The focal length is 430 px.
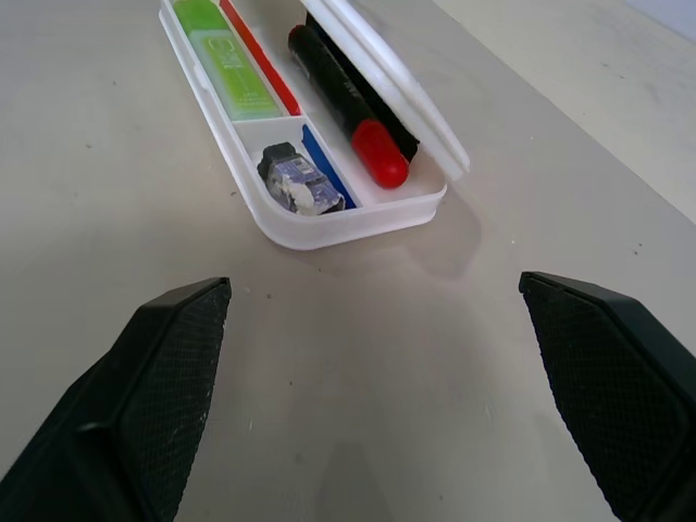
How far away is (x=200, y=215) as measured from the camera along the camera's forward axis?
173 mm

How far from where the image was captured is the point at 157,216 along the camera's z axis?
0.168 meters

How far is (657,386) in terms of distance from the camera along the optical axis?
60 mm

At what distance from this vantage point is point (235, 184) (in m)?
0.188

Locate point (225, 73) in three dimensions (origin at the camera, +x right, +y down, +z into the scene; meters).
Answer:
(-0.056, -0.091, 0.206)

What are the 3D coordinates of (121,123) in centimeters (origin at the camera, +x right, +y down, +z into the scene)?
(-10.3, -6.4, 19.7)

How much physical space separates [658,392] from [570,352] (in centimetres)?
2.1

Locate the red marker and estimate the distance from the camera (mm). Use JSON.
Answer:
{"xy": [350, 113], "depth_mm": 210}

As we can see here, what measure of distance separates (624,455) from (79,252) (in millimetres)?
164

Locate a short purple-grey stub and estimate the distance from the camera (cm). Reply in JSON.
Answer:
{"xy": [296, 181], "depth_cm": 17.2}

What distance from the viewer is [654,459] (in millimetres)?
61

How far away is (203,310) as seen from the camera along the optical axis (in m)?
0.086

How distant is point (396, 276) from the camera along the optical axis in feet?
0.582

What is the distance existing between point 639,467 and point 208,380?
2.96 inches

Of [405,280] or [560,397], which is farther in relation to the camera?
[405,280]

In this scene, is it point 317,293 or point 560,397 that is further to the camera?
point 317,293

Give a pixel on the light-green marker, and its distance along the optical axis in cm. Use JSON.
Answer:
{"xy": [222, 48], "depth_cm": 21.7}

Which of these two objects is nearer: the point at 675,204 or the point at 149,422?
the point at 149,422

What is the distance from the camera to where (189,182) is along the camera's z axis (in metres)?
0.184

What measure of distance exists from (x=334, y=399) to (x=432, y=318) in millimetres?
52
